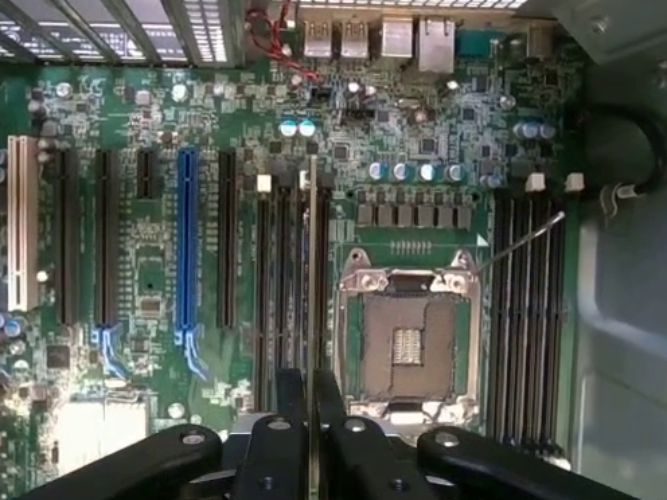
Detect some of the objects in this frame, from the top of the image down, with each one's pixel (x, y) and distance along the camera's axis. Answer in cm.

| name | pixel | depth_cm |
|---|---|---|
| blue plastic clip | [191, 355] | 26.5 |
| blue plastic clip | [112, 364] | 25.9 |

